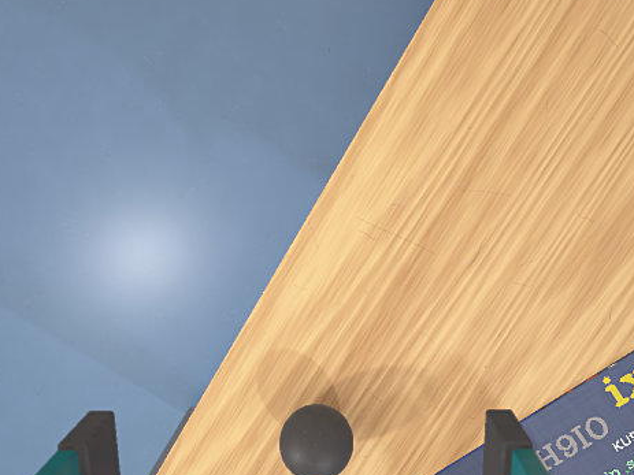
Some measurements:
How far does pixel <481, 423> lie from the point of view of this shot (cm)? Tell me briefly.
The z-distance from the camera to pixel <481, 423> is 30.4 cm.

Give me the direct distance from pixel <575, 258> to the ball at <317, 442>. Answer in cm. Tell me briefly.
From pixel <575, 258> to the ball at <317, 442> it is 16.5 cm.

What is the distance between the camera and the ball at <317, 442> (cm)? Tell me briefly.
Looking through the camera, the ball at <317, 442> is about 27.1 cm away.

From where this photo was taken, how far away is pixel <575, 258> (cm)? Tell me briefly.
Relative to the camera, pixel <575, 258> sits at a depth of 28.4 cm.

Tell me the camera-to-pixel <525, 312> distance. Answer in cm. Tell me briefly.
Relative to the camera, pixel <525, 312> sits at a depth of 29.1 cm.

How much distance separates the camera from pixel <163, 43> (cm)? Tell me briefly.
From the viewpoint of this photo, pixel <163, 43> is 106.4 cm away.

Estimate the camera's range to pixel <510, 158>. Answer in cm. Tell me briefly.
Seen from the camera, pixel <510, 158> lies at a depth of 27.7 cm.

